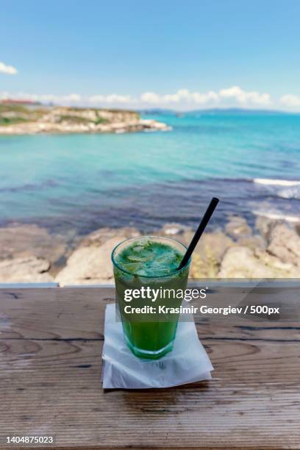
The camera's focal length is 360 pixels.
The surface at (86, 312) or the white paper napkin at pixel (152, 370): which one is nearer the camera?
the white paper napkin at pixel (152, 370)
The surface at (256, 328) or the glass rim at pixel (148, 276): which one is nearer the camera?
the glass rim at pixel (148, 276)
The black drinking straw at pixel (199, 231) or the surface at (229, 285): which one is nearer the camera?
the black drinking straw at pixel (199, 231)
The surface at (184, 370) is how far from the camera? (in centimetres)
about 37.4 cm
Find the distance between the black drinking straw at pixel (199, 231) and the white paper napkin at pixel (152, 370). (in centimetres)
about 15.4 cm
